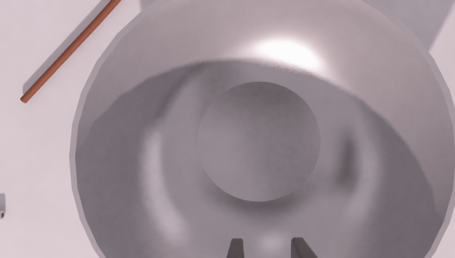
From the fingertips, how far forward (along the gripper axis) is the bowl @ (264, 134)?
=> 15.8 cm
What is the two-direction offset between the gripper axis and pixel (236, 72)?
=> 0.5 cm to the left, then 3.3 cm up
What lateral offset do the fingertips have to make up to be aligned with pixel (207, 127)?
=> 2.3 cm to the left
